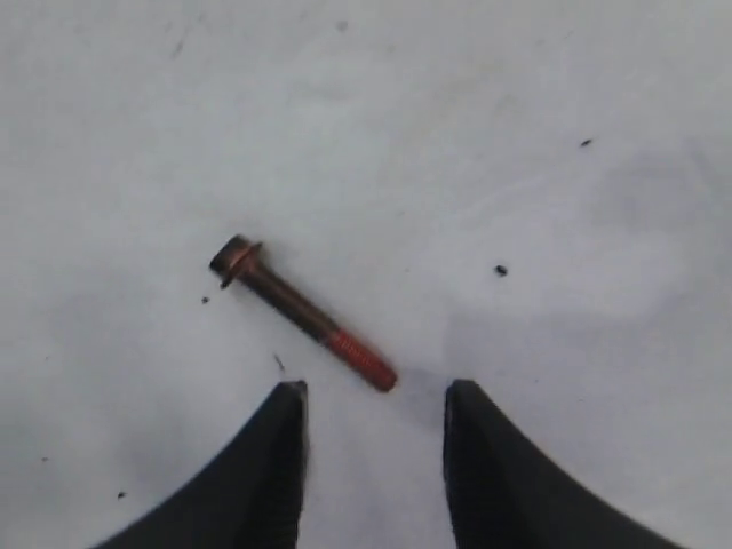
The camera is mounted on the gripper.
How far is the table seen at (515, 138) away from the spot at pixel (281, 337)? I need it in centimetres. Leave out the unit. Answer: 11.0
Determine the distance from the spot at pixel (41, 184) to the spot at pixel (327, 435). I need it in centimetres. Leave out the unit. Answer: 13.9
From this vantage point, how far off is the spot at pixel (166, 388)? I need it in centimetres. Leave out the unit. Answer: 21.7
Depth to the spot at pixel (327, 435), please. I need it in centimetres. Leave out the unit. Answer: 21.4
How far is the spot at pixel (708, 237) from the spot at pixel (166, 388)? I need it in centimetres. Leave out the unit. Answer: 20.3
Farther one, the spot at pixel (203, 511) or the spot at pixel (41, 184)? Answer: spot at pixel (41, 184)
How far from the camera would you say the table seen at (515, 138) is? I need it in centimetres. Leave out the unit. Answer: 18.8
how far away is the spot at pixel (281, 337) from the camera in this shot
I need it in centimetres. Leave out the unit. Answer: 20.9
